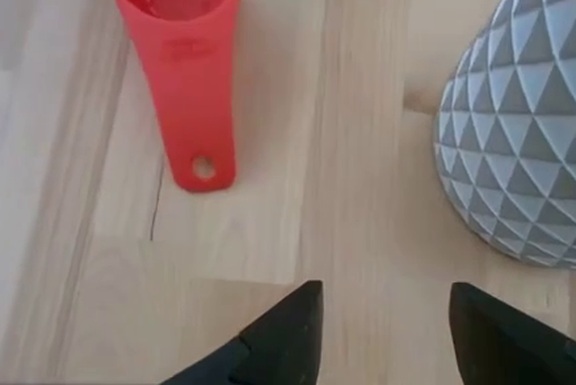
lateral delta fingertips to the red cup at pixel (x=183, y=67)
Left 8.1 cm.

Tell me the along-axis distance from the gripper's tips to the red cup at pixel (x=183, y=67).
9.7 cm.

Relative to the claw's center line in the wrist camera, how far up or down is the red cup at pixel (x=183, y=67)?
Up 5.4 cm.

